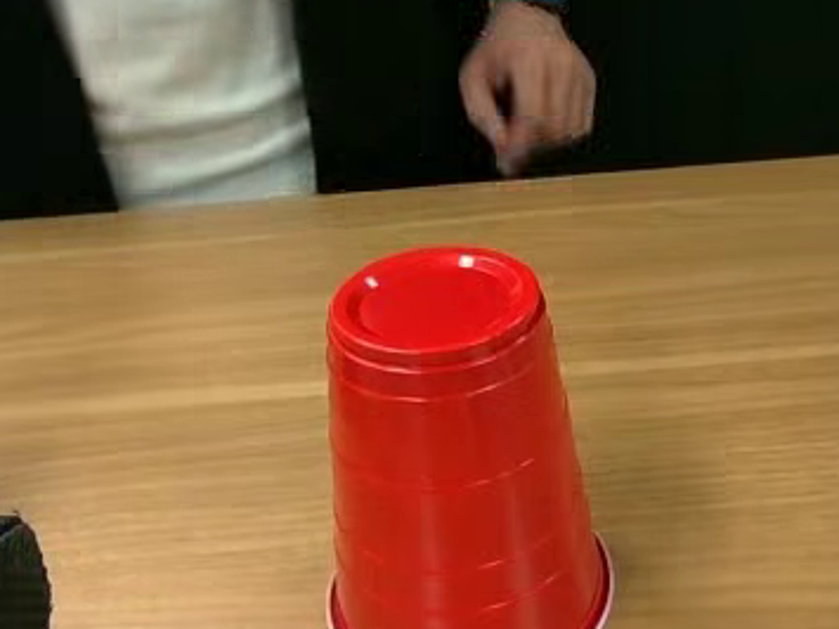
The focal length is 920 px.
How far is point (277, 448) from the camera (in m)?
0.39
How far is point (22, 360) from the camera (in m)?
0.47
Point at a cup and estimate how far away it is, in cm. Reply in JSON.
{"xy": [473, 585], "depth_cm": 26.1}
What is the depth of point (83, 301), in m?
0.53
